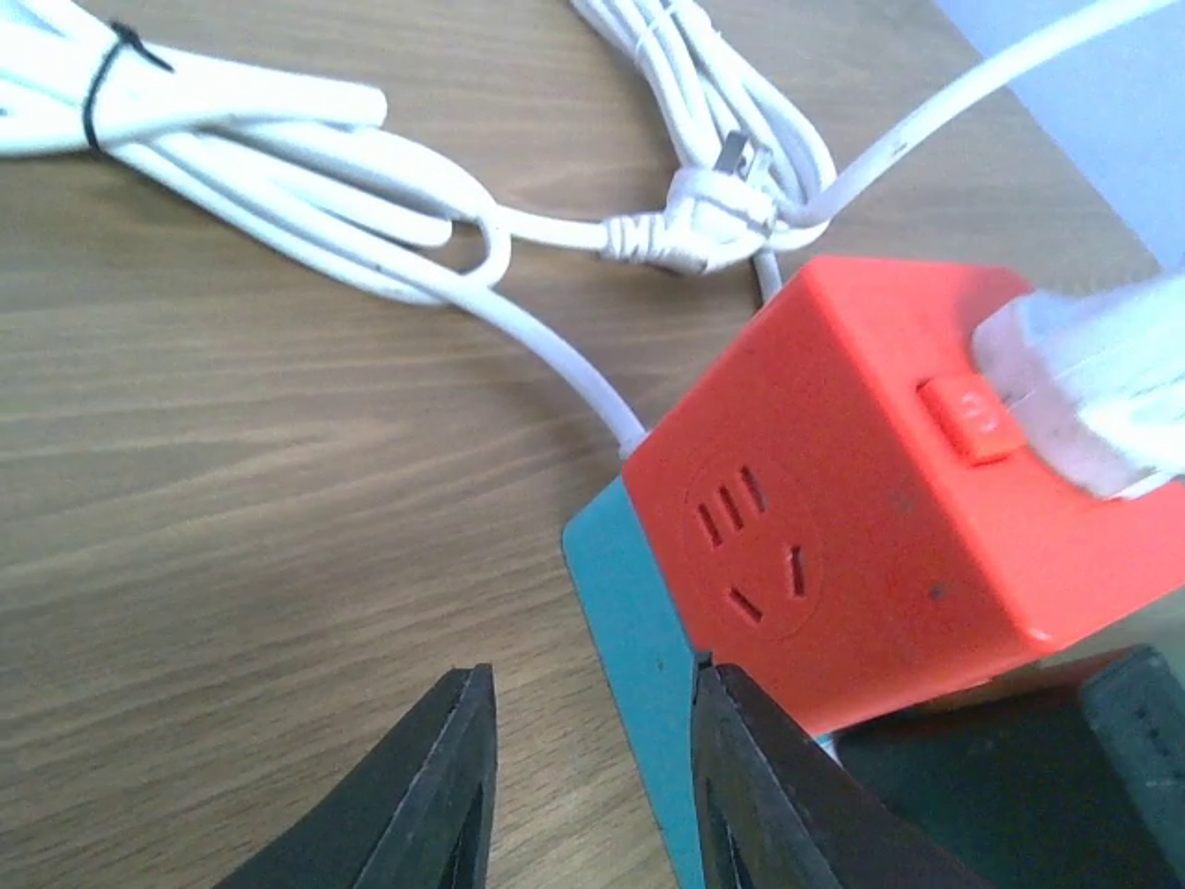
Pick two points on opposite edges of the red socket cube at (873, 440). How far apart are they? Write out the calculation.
True size ≈ 5.6 cm
Edges: (791, 283), (998, 675)
Size in the image = √((998 - 791)² + (675 - 283)²) = 443 px
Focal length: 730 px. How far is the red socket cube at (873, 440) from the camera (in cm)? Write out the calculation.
Distance = focal length × true size / size in the image = 730 × 5.6 / 443 = 9.2 cm
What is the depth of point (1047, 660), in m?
0.107
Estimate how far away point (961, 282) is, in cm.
11.5
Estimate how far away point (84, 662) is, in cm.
11.7
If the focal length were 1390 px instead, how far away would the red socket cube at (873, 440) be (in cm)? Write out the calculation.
Distance = focal length × true size / size in the image = 1390 × 5.6 / 443 = 17.6 cm
